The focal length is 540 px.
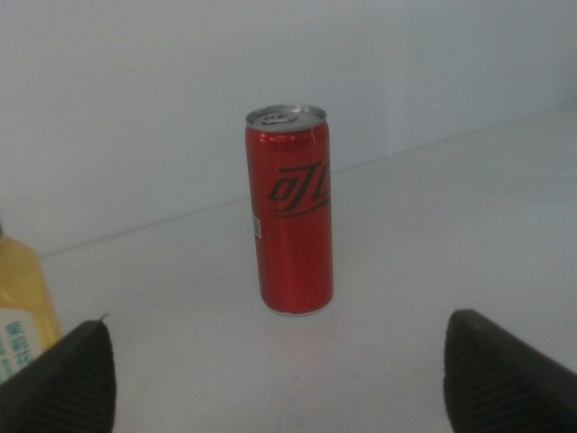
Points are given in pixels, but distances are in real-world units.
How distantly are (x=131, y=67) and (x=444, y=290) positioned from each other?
0.337 meters

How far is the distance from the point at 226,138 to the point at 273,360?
0.280m

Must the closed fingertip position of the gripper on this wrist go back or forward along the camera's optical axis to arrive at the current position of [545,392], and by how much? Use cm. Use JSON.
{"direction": "back", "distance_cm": 3.5}

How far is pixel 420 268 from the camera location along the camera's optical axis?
17.75 inches

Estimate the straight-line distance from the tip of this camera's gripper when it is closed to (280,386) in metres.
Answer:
0.238

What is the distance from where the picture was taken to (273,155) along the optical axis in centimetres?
33.2

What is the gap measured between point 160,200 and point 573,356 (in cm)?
39.5

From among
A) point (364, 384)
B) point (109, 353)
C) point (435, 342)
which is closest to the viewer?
point (109, 353)

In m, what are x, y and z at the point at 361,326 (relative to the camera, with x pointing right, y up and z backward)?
(0.052, -0.078, -0.390)

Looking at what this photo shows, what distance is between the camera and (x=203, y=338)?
0.393 metres

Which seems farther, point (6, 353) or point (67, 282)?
point (67, 282)

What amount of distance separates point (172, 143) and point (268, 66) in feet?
0.419

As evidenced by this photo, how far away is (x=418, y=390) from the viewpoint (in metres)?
0.332

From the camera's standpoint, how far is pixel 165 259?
1.653 feet

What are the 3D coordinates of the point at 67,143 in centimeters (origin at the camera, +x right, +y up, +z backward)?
(-20.6, 6.8, -50.1)

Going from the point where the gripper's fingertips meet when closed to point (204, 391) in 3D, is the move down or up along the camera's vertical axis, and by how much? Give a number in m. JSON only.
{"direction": "down", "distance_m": 0.083}

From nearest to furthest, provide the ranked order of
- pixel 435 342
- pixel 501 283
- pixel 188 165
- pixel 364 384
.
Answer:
pixel 364 384 → pixel 435 342 → pixel 501 283 → pixel 188 165

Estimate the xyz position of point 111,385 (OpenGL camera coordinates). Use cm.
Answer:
(-3.8, -3.6, -11.4)

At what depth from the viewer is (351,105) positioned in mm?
629

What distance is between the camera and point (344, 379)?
344 mm

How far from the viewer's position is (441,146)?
699mm

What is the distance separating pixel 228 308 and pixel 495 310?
196 millimetres

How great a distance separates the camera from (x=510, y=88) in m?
0.734

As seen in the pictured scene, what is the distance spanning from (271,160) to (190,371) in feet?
0.497

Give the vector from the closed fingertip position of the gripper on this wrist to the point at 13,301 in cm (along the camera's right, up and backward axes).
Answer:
(-11.1, -0.5, -9.9)

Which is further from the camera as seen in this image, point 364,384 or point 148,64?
point 148,64
